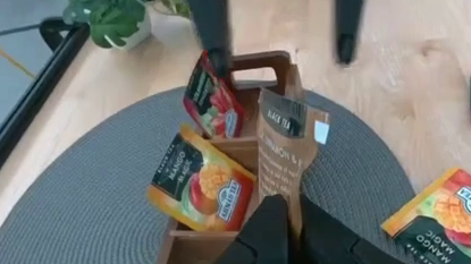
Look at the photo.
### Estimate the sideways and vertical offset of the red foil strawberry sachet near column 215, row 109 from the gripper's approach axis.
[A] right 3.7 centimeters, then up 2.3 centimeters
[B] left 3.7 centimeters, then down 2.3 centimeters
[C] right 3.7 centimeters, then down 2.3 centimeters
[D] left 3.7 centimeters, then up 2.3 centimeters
B

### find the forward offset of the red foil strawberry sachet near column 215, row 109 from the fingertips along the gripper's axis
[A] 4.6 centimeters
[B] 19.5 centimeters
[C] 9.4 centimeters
B

